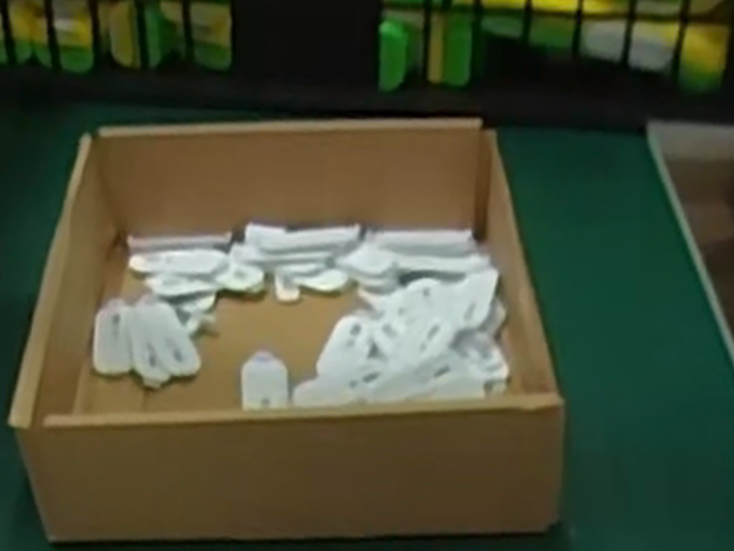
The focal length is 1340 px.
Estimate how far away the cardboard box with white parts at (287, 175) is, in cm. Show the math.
Endpoints: (9, 405), (562, 405)
Physical size ≈ 23.8 cm
Size in pixels = 562 - 9 = 553 px
Depth = focal length * physical size / size in pixels = 1340 * 23.8 / 553 = 57.7 cm
